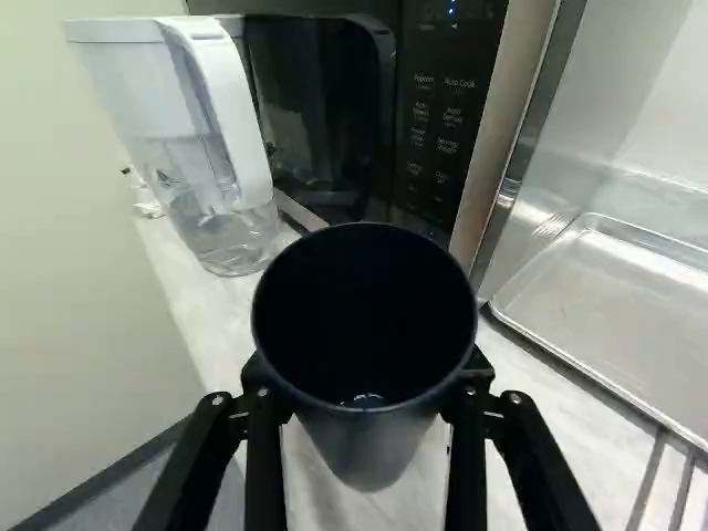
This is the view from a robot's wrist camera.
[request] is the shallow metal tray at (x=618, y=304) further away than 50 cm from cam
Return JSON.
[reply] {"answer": false}
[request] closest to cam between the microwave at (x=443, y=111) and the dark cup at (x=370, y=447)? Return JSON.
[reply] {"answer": "dark cup"}
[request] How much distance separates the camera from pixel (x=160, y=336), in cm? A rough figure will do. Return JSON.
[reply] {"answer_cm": 71}
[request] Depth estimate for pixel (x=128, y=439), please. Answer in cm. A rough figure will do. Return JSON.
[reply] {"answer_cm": 81}
